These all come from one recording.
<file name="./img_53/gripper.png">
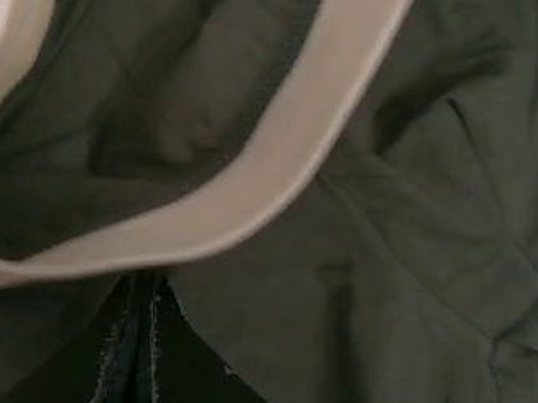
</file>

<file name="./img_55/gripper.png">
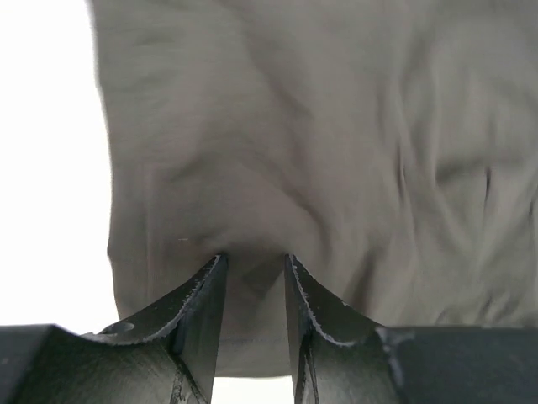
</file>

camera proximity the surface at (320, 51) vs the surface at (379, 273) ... surface at (320, 51)
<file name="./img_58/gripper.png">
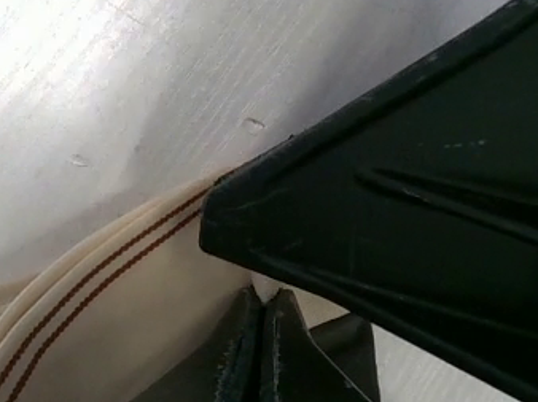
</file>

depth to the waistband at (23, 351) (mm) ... 130
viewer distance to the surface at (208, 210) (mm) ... 122
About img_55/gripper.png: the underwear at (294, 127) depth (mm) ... 146
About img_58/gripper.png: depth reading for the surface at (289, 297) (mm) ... 137
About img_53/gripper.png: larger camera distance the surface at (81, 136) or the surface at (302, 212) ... surface at (302, 212)
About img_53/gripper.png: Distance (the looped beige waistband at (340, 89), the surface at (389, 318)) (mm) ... 71
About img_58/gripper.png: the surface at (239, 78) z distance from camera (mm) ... 148
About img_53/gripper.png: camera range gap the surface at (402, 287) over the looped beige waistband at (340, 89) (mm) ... 32
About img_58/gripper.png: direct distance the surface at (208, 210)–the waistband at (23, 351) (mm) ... 49
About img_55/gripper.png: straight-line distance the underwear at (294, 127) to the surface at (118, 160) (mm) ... 76
